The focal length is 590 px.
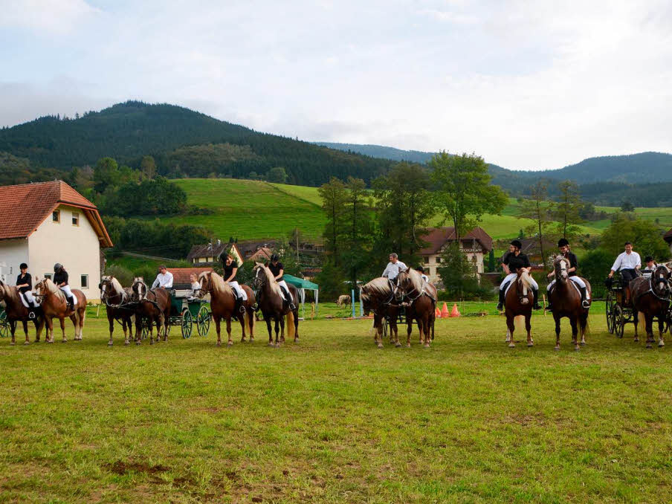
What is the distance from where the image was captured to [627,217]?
7613 centimetres

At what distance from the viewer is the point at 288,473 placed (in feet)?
18.2

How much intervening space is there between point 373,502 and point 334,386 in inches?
168

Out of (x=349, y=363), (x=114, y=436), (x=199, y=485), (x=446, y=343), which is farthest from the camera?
(x=446, y=343)

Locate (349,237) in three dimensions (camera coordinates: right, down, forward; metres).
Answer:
(1.40, -1.46, 59.86)

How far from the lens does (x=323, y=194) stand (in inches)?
2405

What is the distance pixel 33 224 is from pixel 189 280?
31.4m

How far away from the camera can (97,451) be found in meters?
6.07

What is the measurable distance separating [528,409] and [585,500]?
279cm

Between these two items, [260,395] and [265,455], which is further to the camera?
[260,395]

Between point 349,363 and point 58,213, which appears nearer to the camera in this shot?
point 349,363

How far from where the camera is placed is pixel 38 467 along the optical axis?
5.66m

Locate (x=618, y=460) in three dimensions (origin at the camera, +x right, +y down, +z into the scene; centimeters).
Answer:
(276, 204, 574)

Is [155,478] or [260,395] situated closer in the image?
[155,478]

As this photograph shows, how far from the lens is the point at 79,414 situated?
7489 millimetres

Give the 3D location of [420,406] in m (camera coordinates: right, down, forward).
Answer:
(1.13, 2.07, 7.91)

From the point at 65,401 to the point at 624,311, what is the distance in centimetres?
1352

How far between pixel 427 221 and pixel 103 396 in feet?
167

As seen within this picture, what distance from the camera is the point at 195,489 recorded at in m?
5.19

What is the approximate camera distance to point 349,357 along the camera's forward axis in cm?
1249

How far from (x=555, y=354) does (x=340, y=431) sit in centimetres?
702

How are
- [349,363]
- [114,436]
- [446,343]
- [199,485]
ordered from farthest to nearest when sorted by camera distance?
[446,343] > [349,363] > [114,436] > [199,485]

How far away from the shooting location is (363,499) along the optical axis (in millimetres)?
4984
